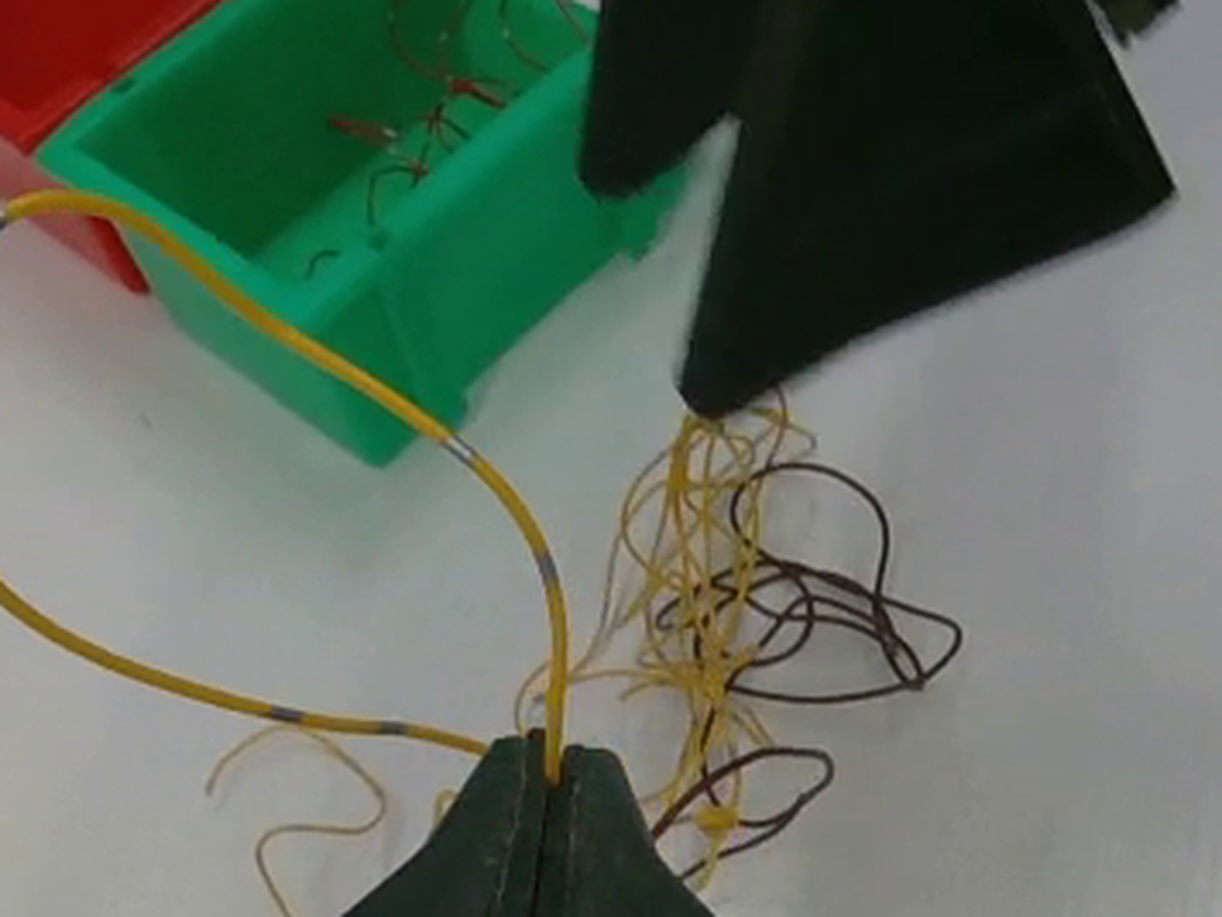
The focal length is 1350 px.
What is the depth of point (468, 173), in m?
0.356
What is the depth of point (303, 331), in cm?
33.8
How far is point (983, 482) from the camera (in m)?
0.381
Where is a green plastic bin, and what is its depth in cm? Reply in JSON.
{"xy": [245, 135], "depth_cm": 42.6}
